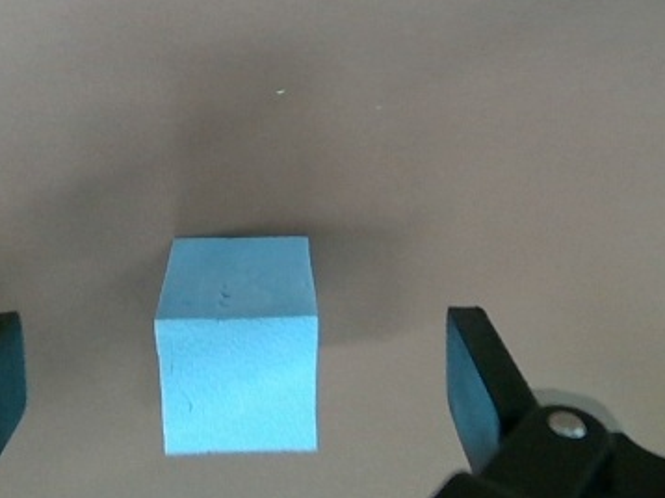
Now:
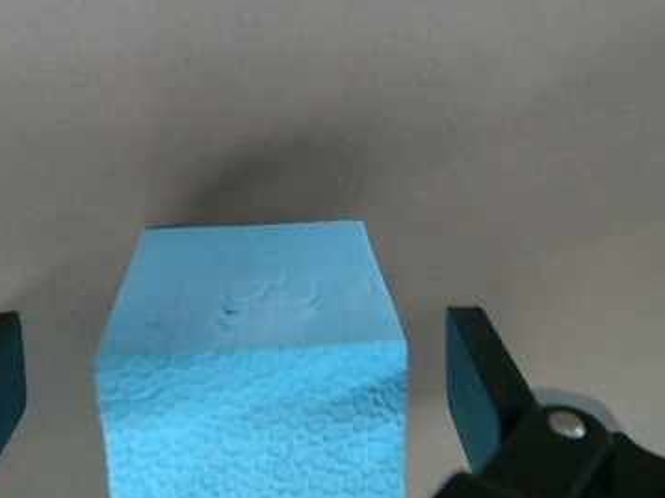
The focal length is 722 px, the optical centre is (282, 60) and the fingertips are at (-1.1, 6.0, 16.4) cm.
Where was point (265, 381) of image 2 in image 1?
[244, 341]
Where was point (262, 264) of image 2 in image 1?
[244, 266]
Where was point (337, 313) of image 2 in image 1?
[284, 298]
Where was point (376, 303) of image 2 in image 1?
[307, 294]
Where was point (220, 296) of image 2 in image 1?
[220, 285]
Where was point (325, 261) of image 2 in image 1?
[281, 264]
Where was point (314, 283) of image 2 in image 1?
[273, 279]
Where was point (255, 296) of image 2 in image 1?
[239, 286]
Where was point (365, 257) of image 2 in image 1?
[304, 262]
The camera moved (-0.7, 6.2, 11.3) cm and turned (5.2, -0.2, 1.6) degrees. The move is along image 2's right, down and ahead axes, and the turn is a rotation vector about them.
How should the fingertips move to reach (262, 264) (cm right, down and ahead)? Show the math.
In image 1: (244, 266)
Lens distortion: small
Without the rotation = (244, 266) rotated by (-5.2, 0.2, -1.6) degrees = (252, 340)
Parallax in y = 340 - 264 = 76 px
Pixels from centre = 340 - 60 = 280 px
Depth = (focal length × move down - pixels from centre × move ahead) / parallax = (722 × 6.2 - 280 × 11.3) / 76 = (4476.4 - 3164) / 76 = 1312.4 / 76 = 17.3 cm
Right of the camera = (x - centre x) × depth / focal length = (262 - 282) × 17.3 / 722 = -0.5 cm
Down from the camera = (y - centre y) × depth / focal length = (264 - 60) × 17.3 / 722 = 4.9 cm
Offset = (right, down, depth) - fingertips = (-0.5, 4.9, 17.3) - (-1.1, 6.0, 16.4) = (0.6, -1.1, 0.9) cm
If I closed now, would that point be between the fingertips? maybe
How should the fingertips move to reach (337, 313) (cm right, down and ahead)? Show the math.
In image 1: (284, 298)
Lens distortion: small
Without the rotation = (284, 298) rotated by (-5.2, 0.2, -1.6) degrees = (294, 373)
Parallax in y = 373 - 313 = 60 px
Pixels from centre = 373 - 60 = 313 px
Depth = (focal length × move down - pixels from centre × move ahead) / parallax = (722 × 6.2 - 313 × 11.3) / 60 = (4476.4 - 3536.9) / 60 = 939.5 / 60 = 15.7 cm
Right of the camera = (x - centre x) × depth / focal length = (337 - 282) × 15.7 / 722 = 1.2 cm
Down from the camera = (y - centre y) × depth / focal length = (313 - 60) × 15.7 / 722 = 5.5 cm
Offset = (right, down, depth) - fingertips = (1.2, 5.5, 15.7) - (-1.1, 6.0, 16.4) = (2.3, -0.5, -0.7) cm
If I closed now, would that point be between the fingertips? maybe
